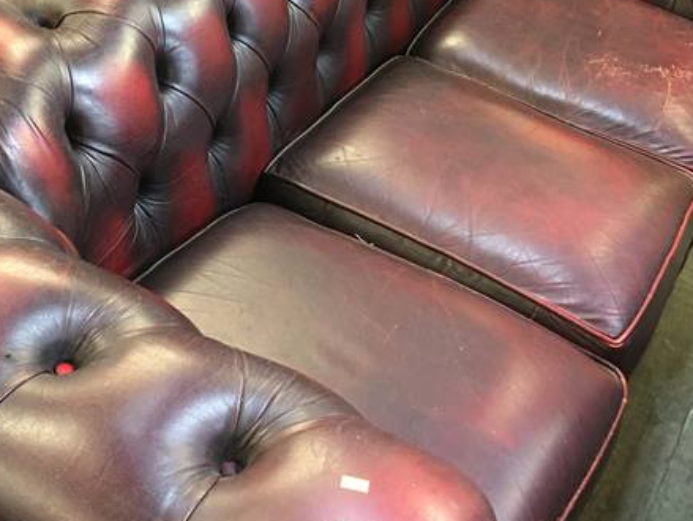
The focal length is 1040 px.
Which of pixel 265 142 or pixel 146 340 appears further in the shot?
pixel 265 142

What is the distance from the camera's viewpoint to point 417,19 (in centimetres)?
178

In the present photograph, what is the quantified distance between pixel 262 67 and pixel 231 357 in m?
0.63

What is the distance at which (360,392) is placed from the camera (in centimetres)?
111

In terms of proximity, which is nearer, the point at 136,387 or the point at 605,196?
the point at 136,387

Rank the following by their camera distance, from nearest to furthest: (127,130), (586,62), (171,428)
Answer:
(171,428), (127,130), (586,62)

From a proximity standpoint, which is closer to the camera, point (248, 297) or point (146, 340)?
point (146, 340)

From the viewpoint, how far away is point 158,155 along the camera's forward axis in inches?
46.2

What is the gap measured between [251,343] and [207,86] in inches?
12.2

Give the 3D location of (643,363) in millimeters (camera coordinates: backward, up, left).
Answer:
(-1838, -175, -506)

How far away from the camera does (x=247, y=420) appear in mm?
755

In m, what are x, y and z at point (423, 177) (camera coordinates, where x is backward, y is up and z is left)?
(-1.43, 0.11, -0.10)

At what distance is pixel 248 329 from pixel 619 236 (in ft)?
1.77

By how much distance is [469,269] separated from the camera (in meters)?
1.34

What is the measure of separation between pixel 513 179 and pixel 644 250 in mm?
194

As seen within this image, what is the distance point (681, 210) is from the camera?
1.51 meters

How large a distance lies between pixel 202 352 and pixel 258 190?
0.69 meters

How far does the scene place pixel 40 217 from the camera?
908 mm

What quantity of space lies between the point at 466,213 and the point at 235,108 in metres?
0.34

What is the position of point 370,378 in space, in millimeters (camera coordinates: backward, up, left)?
(-1130, -125, -25)

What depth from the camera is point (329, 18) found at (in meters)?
1.45

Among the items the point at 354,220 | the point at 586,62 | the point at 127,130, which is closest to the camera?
the point at 127,130

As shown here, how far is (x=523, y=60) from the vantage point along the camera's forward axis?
5.66 ft
